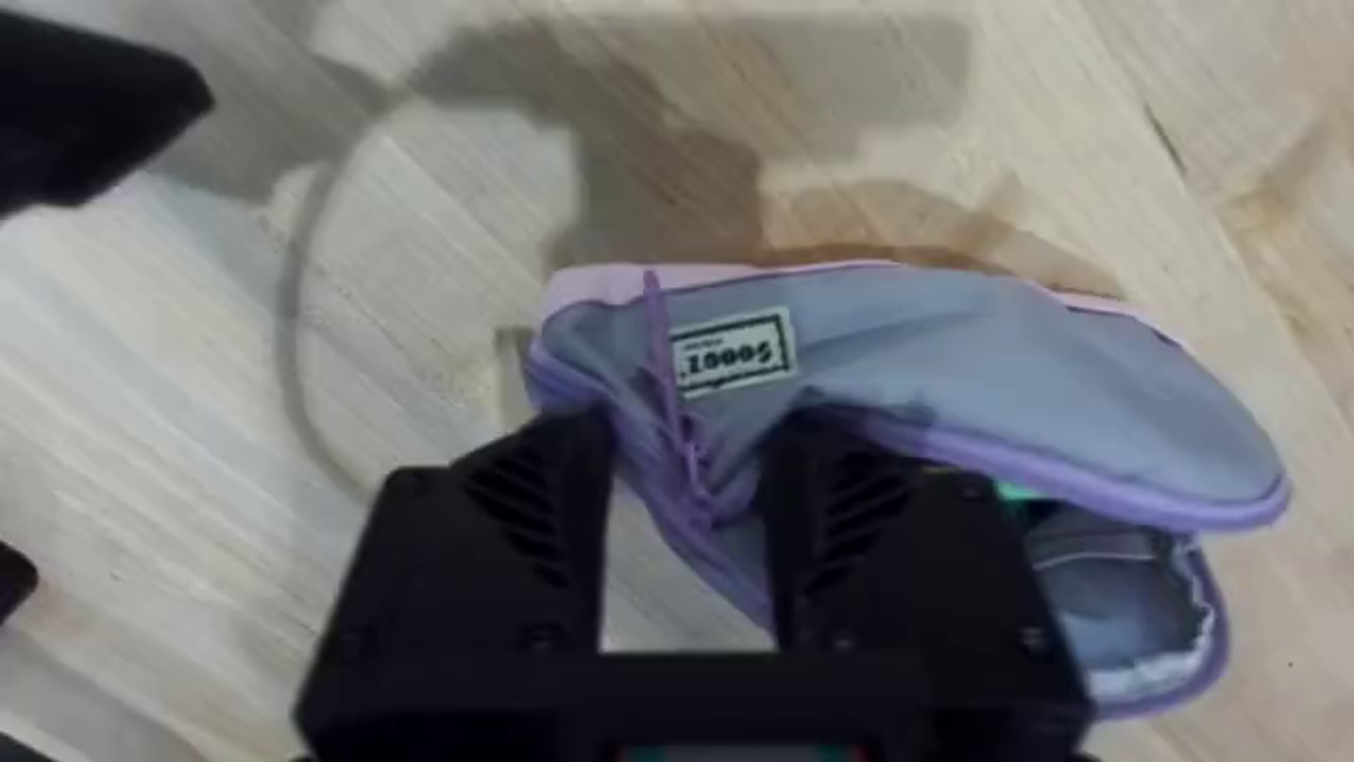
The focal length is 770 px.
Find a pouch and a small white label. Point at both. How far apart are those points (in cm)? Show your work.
Pouch: at (995, 403), depth: about 19.7 cm
Small white label: at (728, 354), depth: about 21.3 cm
Gap across the image: about 6.8 cm
Depth gap = 21.3 - 19.7 = 1.6 cm
Straight-line distance = sqrt(gap across the image^2 + depth gap^2) = sqrt(6.8^2 + 1.6^2) = 7.0 cm
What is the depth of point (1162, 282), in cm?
27.5
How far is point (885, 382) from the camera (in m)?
0.201
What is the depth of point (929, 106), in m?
0.246
